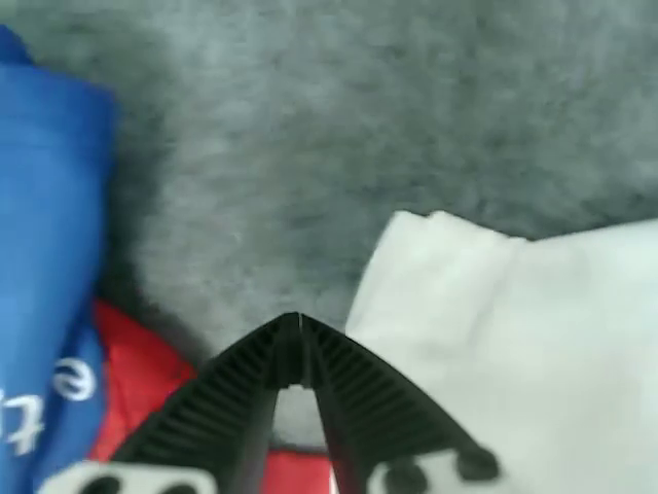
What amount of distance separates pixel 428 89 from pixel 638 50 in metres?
0.056

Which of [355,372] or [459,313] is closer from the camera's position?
[355,372]

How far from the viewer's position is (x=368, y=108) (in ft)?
0.440

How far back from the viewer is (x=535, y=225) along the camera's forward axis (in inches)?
5.27

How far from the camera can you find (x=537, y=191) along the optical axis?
0.132 m

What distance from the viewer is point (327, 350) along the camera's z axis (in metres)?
0.114

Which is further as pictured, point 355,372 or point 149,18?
point 149,18

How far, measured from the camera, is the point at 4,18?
5.58 inches

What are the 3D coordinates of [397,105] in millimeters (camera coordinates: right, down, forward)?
(20, -41, 133)

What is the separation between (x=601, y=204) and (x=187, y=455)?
123 mm

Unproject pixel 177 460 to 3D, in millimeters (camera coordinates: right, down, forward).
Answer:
(-26, 36, 80)

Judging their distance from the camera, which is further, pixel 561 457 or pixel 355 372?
pixel 561 457

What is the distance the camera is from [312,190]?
139 mm

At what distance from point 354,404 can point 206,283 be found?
7.1 cm

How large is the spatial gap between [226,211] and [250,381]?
5.9 cm

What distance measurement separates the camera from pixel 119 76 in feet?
0.461

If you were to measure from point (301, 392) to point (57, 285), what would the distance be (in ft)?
0.253

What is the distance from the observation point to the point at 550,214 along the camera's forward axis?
133 millimetres

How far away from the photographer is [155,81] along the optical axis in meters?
0.140

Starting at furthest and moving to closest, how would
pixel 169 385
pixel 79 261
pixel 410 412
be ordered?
1. pixel 169 385
2. pixel 79 261
3. pixel 410 412

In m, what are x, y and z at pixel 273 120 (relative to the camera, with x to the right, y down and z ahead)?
(-0.016, -0.038, 0.138)

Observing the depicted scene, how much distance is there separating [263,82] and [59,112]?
0.180ft

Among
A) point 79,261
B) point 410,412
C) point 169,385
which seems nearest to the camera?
point 410,412
